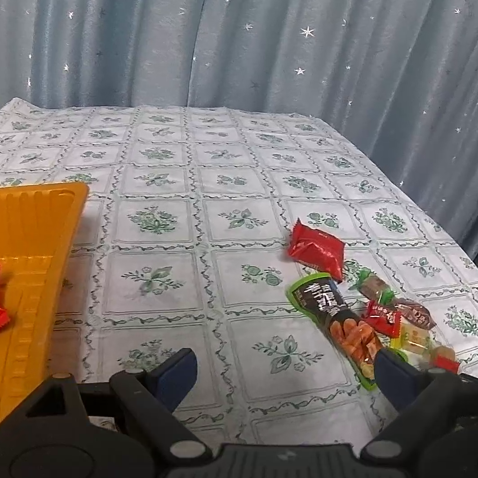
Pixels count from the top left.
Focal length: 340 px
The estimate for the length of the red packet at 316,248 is six centimetres.
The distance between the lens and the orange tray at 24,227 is twenty-four centimetres.
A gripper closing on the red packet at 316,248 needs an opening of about four centimetres.
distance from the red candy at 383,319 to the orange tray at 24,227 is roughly thirty-five centimetres
